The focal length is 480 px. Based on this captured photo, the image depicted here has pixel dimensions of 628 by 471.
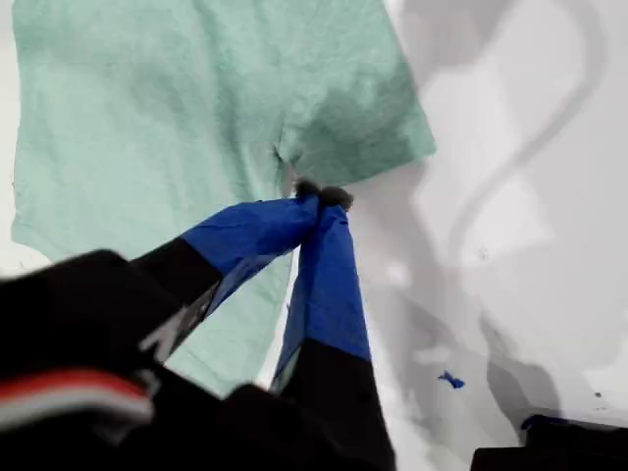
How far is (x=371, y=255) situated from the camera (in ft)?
0.956

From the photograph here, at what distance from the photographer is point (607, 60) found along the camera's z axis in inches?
8.66

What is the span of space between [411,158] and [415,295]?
82 millimetres

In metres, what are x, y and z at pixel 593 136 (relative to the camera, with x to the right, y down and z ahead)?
(0.134, -0.047, 0.230)

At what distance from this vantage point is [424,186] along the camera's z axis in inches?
10.50

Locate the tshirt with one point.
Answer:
(146,98)

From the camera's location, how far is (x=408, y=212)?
0.274 m

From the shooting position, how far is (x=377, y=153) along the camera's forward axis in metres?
0.266

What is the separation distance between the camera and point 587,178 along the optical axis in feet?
0.774

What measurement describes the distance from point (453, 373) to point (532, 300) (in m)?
0.065

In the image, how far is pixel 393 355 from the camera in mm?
304

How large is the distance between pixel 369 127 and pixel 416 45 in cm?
4.7

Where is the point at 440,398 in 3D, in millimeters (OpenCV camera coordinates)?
(80, 101, 299)

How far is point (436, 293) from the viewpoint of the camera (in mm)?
281
